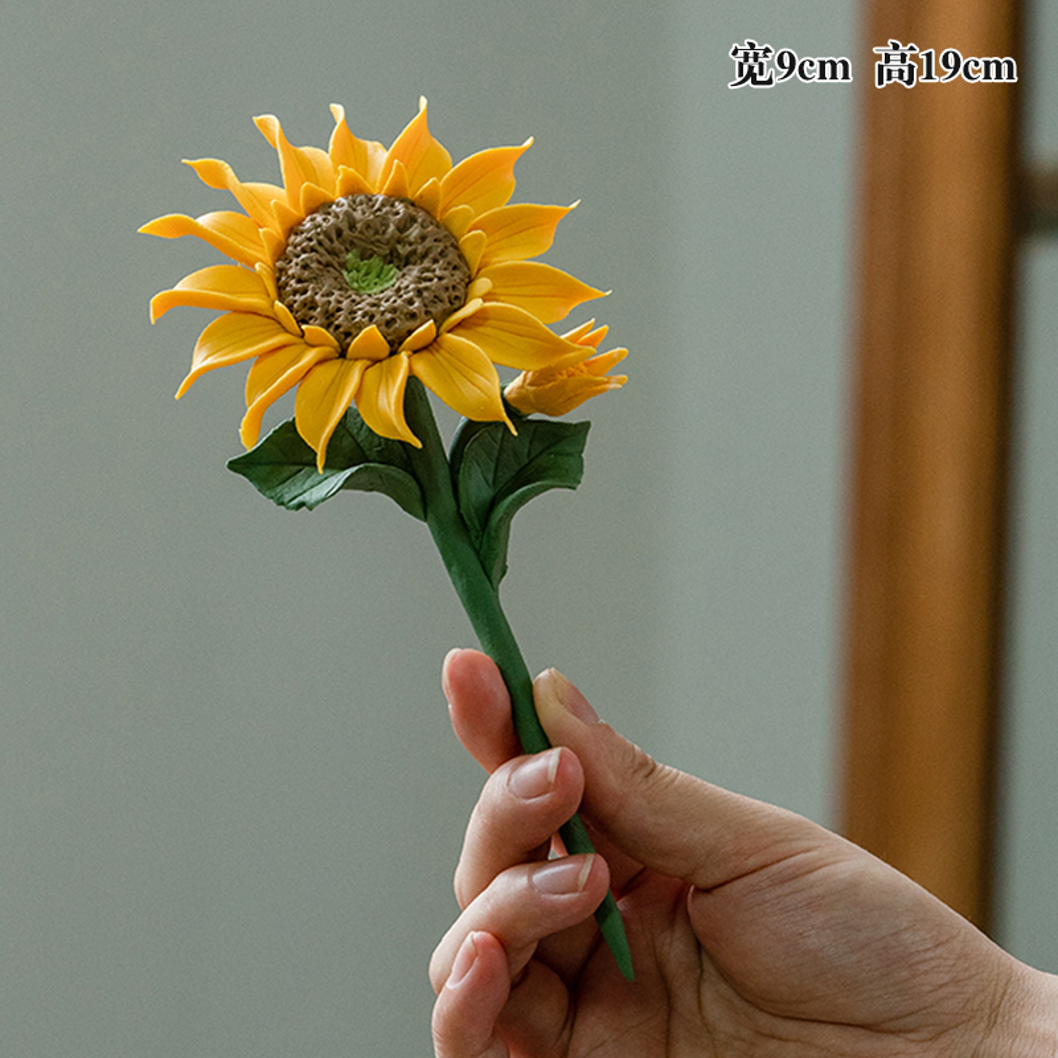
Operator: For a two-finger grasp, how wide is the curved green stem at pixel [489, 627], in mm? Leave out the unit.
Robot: 7
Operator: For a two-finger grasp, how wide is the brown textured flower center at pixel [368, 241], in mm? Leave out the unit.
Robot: 37
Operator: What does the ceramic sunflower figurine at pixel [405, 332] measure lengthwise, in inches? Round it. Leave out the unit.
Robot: 7
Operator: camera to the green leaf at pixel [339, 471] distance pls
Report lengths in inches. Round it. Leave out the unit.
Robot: 13
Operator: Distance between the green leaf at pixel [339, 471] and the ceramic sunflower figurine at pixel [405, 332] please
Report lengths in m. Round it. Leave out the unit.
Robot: 0.03
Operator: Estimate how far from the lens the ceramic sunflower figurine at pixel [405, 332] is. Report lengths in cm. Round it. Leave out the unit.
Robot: 31
